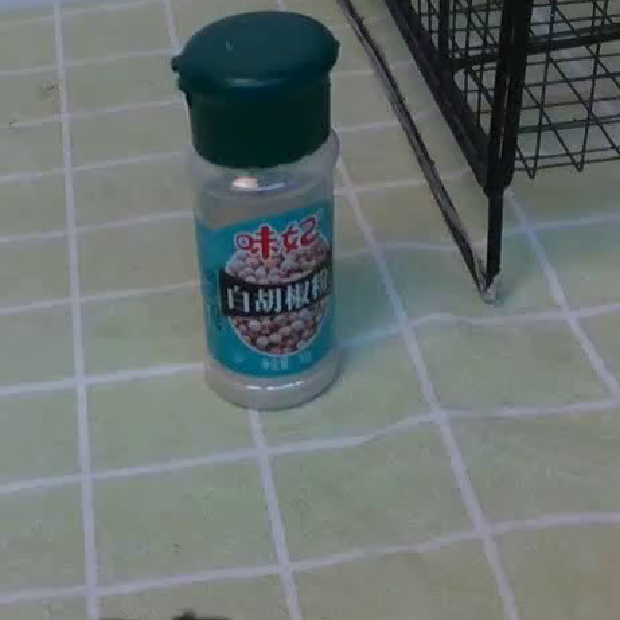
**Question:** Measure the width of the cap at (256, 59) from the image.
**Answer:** 3.4 centimeters.

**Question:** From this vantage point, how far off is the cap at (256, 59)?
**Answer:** 28.0 centimeters.

